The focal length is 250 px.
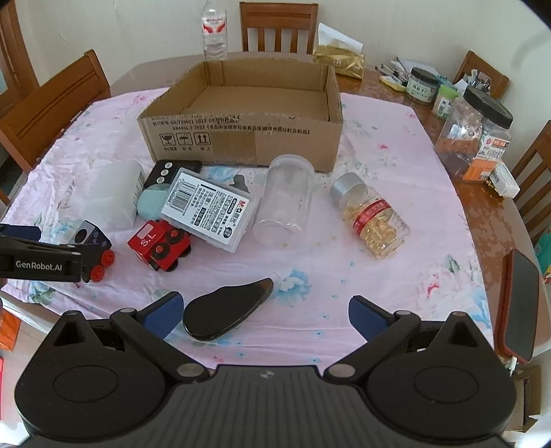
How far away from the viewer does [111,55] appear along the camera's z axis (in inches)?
42.64

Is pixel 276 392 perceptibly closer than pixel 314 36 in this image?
Yes

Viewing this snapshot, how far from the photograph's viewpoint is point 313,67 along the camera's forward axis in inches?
15.72

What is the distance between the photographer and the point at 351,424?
38 mm

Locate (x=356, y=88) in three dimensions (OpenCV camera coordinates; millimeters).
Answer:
(204, -336, 487)

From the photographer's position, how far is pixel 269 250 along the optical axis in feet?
0.839

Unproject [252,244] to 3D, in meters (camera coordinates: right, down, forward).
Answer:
(-0.014, 0.008, 0.259)

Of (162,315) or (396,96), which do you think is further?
(396,96)

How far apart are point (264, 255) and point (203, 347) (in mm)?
106

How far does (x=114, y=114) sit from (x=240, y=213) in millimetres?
435

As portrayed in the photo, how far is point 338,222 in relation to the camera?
0.900 feet

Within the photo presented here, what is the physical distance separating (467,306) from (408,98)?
508 mm

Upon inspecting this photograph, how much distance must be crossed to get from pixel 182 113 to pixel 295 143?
221mm

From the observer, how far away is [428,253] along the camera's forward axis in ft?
0.824

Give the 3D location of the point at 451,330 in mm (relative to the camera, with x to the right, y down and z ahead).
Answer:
(63, 32, 66)

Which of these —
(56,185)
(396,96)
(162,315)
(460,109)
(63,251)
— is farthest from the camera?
(396,96)

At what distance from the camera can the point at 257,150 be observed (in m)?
0.297

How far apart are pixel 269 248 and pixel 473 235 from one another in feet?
0.922

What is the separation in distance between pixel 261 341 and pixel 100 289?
177 millimetres

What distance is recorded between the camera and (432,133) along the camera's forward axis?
0.401 meters

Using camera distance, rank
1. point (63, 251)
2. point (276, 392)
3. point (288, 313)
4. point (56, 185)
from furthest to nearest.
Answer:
point (56, 185) > point (288, 313) > point (63, 251) > point (276, 392)

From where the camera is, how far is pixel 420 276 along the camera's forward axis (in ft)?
0.775
